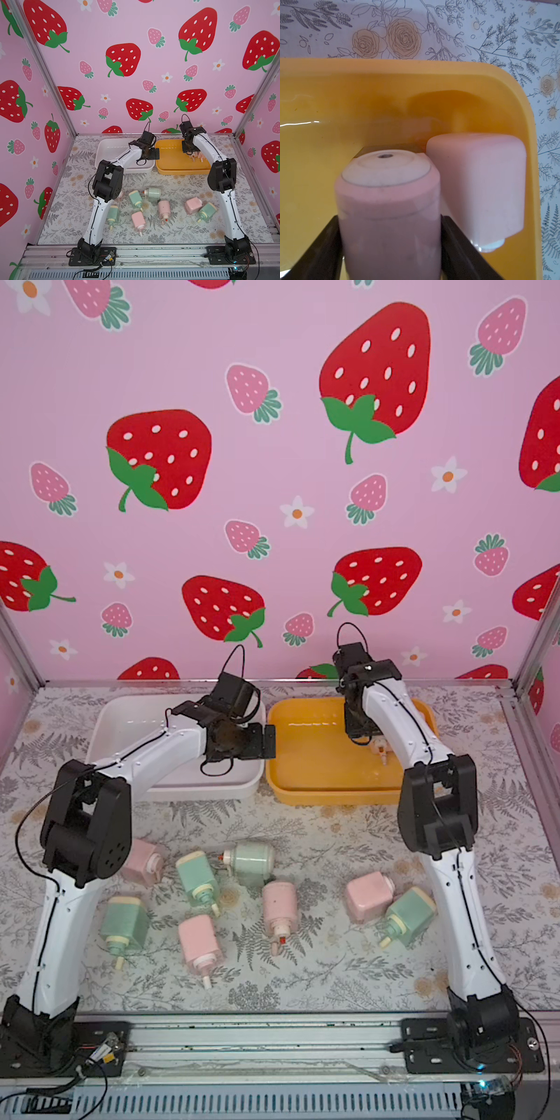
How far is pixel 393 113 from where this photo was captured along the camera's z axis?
155 mm

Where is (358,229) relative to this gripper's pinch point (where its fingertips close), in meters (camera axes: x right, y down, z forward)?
(-0.007, -0.014, -0.031)

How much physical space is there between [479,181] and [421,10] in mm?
171

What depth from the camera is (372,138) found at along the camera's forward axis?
0.491 feet

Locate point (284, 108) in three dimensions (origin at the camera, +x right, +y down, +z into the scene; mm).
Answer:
(-106, -23, 104)

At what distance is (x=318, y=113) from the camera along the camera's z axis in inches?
4.79

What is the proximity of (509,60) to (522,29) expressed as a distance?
46 mm

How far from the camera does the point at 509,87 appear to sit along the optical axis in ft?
0.42

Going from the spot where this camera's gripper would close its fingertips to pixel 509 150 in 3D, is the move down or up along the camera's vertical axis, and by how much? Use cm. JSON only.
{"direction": "up", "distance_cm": 4.3}

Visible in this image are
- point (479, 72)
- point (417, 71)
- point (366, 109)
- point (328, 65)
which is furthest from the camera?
point (366, 109)

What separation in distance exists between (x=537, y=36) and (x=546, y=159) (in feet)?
0.54

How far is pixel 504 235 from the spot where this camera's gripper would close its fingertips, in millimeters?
78

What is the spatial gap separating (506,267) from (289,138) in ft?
0.76

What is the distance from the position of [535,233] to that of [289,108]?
21.7cm

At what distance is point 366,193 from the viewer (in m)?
0.06

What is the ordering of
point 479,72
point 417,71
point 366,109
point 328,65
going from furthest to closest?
1. point 366,109
2. point 479,72
3. point 417,71
4. point 328,65

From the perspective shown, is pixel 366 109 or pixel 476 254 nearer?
pixel 476 254

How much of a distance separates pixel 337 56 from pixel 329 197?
12.5cm

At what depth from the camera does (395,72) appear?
0.291 ft

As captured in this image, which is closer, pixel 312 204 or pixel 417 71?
pixel 417 71

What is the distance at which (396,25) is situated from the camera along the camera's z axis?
159mm

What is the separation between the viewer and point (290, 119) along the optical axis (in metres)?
0.11

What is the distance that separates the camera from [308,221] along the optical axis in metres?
0.13

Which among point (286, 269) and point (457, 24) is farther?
point (457, 24)

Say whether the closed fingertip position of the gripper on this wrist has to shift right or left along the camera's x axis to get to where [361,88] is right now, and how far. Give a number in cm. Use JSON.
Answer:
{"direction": "left", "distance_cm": 1.9}

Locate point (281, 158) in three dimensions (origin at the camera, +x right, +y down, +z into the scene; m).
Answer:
(-0.119, 0.015, 0.115)

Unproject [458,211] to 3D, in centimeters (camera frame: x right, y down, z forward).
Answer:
(2.4, 4.5, 11.3)
